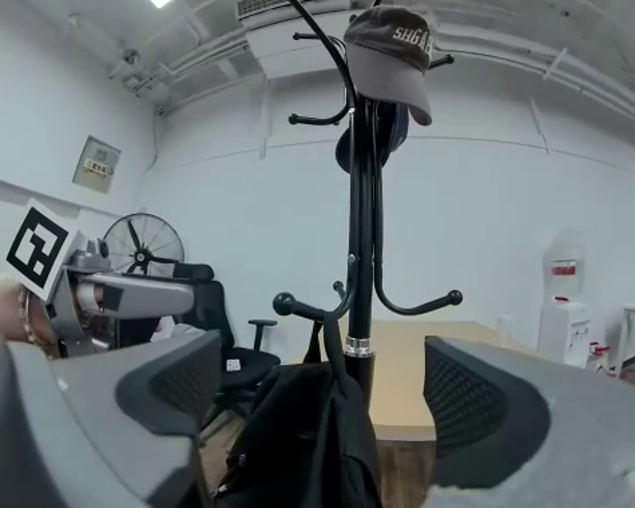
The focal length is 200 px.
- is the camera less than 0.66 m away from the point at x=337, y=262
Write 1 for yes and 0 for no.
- 0
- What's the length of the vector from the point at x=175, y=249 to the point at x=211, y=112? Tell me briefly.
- About 1.56 m.
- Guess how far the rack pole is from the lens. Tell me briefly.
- The depth is 0.27 m.
